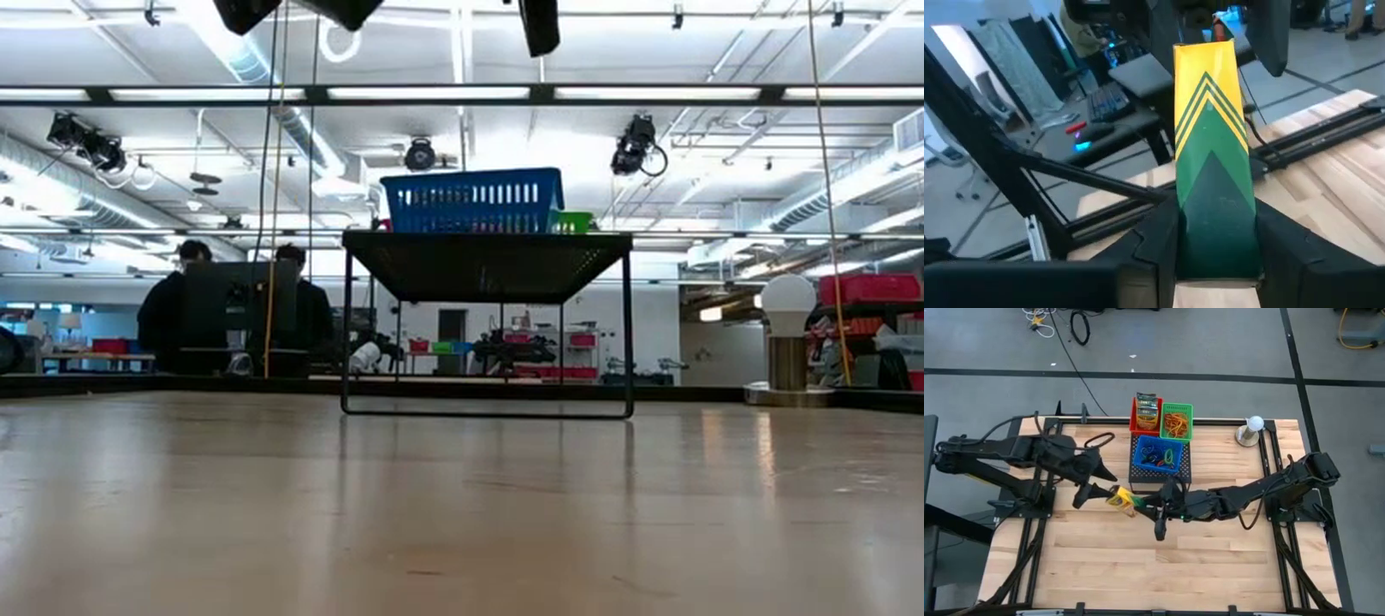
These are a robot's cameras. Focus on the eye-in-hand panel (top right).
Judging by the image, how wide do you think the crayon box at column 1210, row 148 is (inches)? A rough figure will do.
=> 1in
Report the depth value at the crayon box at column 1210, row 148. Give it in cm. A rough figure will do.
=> 10cm
